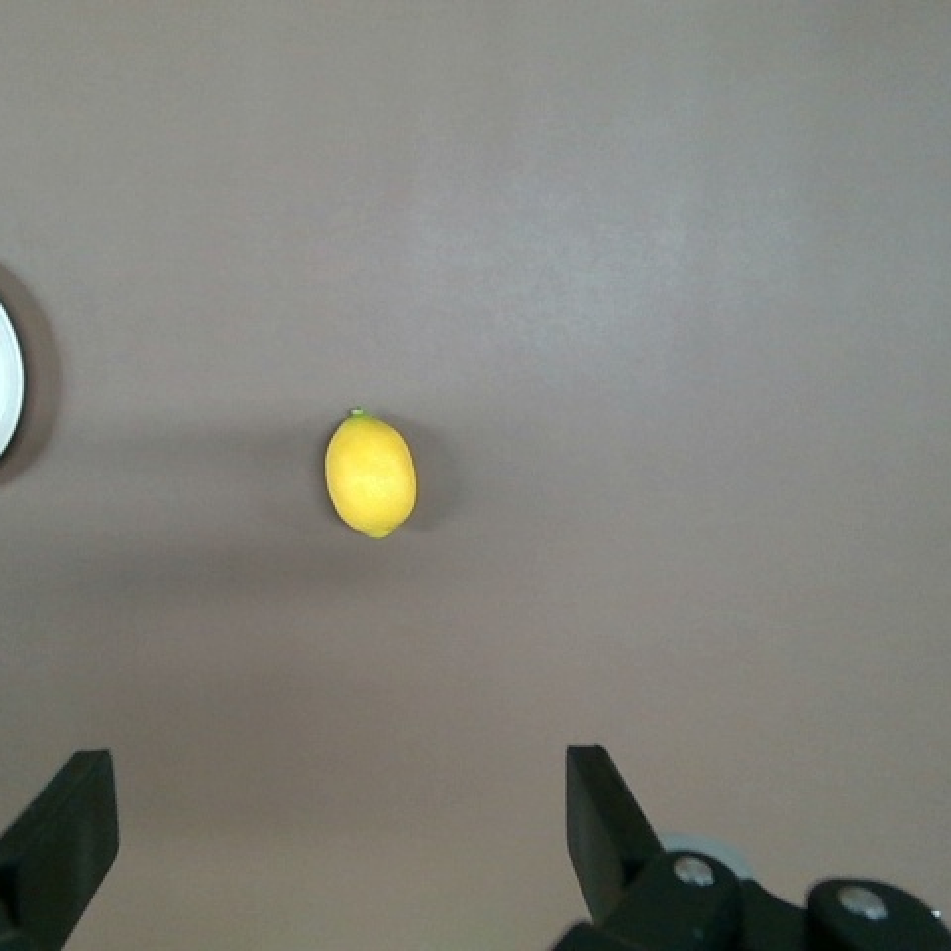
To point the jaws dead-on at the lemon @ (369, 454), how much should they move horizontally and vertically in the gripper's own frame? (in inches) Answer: left by 0.1 and up by 1.3
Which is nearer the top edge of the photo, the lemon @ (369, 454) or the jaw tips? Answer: the lemon @ (369, 454)
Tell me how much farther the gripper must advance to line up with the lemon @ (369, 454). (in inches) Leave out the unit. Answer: 14.7
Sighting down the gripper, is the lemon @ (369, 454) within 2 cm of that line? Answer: no
